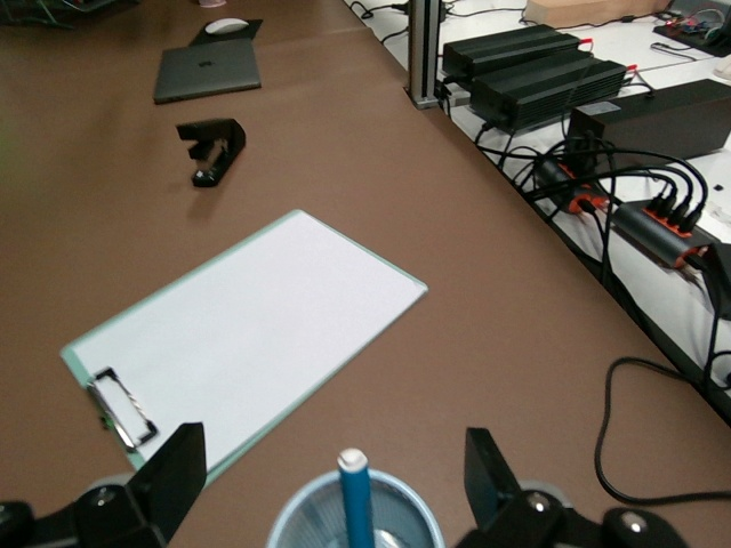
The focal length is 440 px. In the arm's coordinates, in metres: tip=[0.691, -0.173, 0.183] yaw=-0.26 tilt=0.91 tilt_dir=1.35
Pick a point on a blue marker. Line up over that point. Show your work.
Blue marker: pixel (351, 461)
Where the gripper would land: (357, 516)
Offset right in the image ~ -0.002 m
Offset up in the image ~ 0.018 m
Image right, in the arm's axes = (cos(yaw), sin(yaw)) = (cos(-0.26), sin(-0.26)) = (0.966, -0.257)
Image up, in the arm's axes = (-sin(yaw), cos(yaw)) = (0.257, 0.966)
Move = offset right * image right + offset up * image up = -0.002 * (0.966, -0.257) + 0.018 * (0.257, 0.966) = (0.003, 0.018) m
New position = tip + move = (0.691, -0.173) + (0.003, 0.018) = (0.694, -0.155) m
Distance to move = sqrt(0.003**2 + 0.018**2) = 0.018 m
Lined up already (within 0.02 m)? 0.018 < 0.02, so yes
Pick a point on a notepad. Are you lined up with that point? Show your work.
Notepad: pixel (234, 343)
Where the gripper would land: (357, 516)
Offset right in the image ~ -0.128 m
Offset up in the image ~ 0.188 m
Image right, in the arm's axes = (cos(yaw), sin(yaw)) = (cos(-0.26), sin(-0.26)) = (0.966, -0.257)
Image up, in the arm's axes = (-sin(yaw), cos(yaw)) = (0.257, 0.966)
Move = offset right * image right + offset up * image up = -0.128 * (0.966, -0.257) + 0.188 * (0.257, 0.966) = (-0.075, 0.215) m
New position = tip + move = (0.691, -0.173) + (-0.075, 0.215) = (0.616, 0.042) m
Distance to move = sqrt((-0.075)**2 + 0.215**2) = 0.228 m
Lined up (within 0.02 m)? 0.228 >= 0.02, so no
